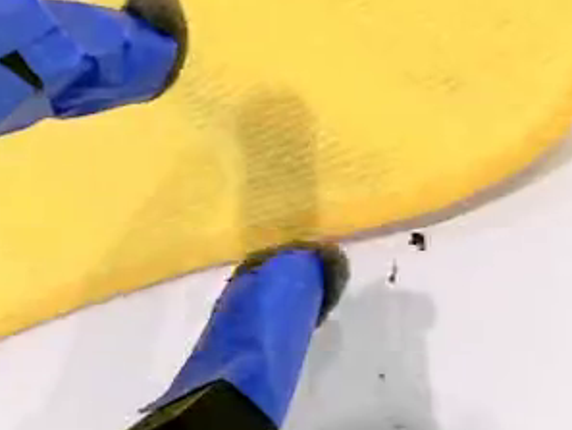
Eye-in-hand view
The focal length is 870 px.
The surface at [415, 411] has a depth from the camera of 17.2 centimetres.
From the lens, the surface at [307, 176] is about 17.5 centimetres away.
Between the surface at [124, 292] and the surface at [409, 349], the one more in the foreground is the surface at [409, 349].
The direct distance between the surface at [284, 33] and the surface at [415, 411] works out to 8.0 centimetres.
